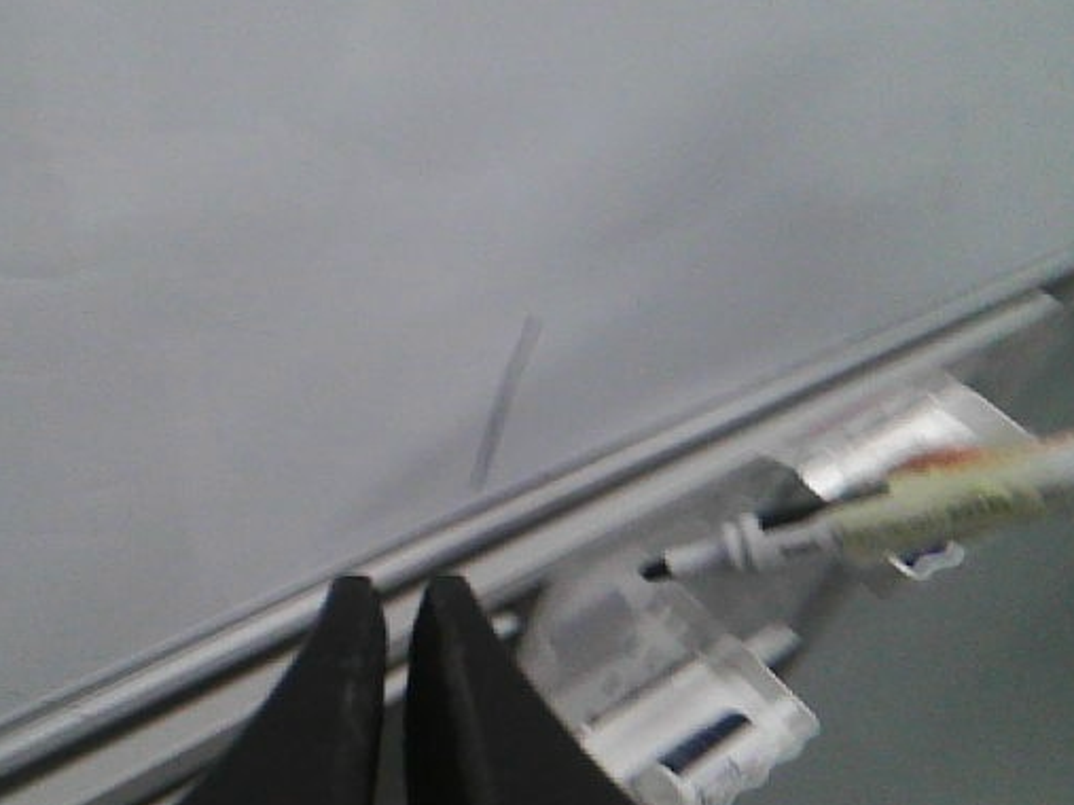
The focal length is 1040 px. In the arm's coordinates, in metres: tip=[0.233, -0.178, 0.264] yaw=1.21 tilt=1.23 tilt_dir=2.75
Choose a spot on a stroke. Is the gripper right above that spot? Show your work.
Stroke: at (503, 409)
Where the gripper would land: (400, 651)
Error right in the picture ≈ 0.050 m
Error up in the picture ≈ 0.175 m
Picture right, in the arm's axes = (cos(yaw), sin(yaw)) = (cos(1.21), sin(1.21)) = (0.353, 0.936)
Picture up, in the arm's axes = (-sin(yaw), cos(yaw)) = (-0.936, 0.353)
Move = error right × picture right + error up × picture up = 0.050 × (0.353, 0.936) + 0.175 × (-0.936, 0.353) = (-0.146, 0.109) m
Target = tip + move = (0.233, -0.178) + (-0.146, 0.109) = (0.087, -0.069) m
Distance to move = √((-0.146)² + 0.109²) = 0.182 m
Lined up (within 0.02 m)? 0.182 ≥ 0.02, so no
